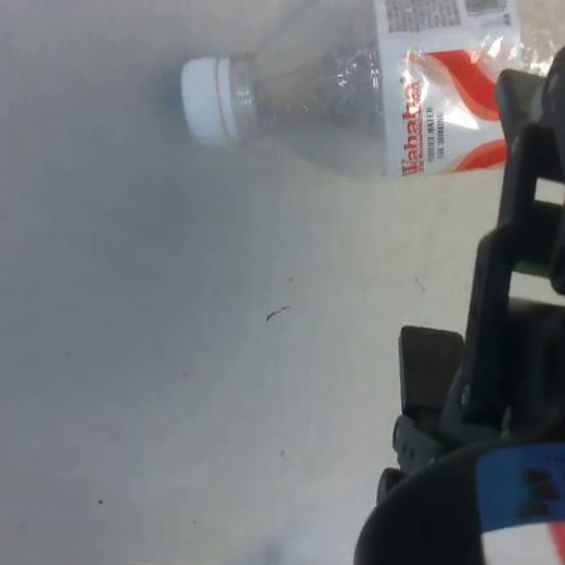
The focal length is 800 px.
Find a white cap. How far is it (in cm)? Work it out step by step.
Pixel: (206, 75)
Opposite edges: (204, 59), (214, 145)
Size in the image = √((214 − 204)² + (145 − 59)²) = 87 px
Physical size ≈ 3.1 cm
Depth = focal length × physical size / size in the image = 800 × 3.1 / 87 = 28.5 cm
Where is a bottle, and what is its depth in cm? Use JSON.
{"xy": [372, 86], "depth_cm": 27.8}
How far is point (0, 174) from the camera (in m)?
0.36
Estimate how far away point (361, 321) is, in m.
0.44
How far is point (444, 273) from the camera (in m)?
0.42
